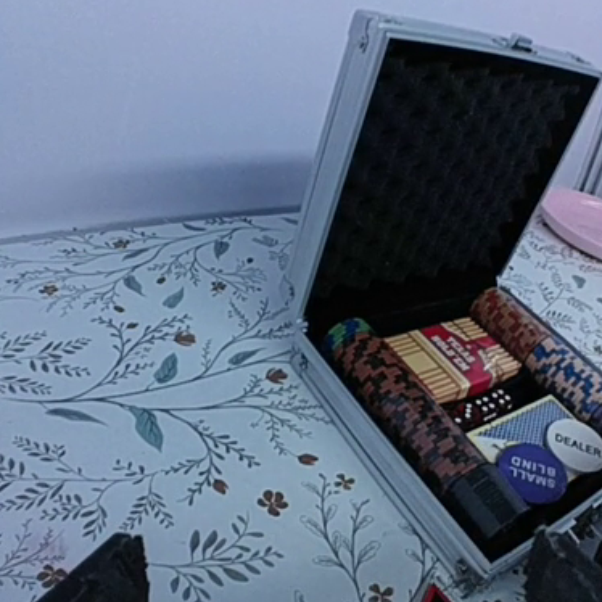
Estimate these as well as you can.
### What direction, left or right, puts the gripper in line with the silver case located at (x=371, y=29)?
right

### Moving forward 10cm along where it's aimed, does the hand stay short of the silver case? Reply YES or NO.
YES

